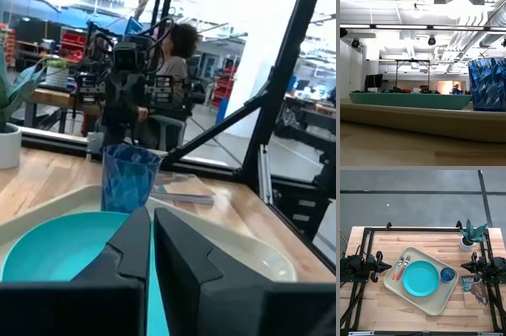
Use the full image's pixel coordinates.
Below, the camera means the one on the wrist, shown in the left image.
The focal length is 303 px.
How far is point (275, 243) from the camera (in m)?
0.521
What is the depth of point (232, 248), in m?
0.481
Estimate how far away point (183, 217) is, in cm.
53.2
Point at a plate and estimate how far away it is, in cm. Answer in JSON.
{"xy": [54, 250], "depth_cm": 35.6}
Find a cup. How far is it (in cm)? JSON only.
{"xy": [129, 177], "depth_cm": 44.2}
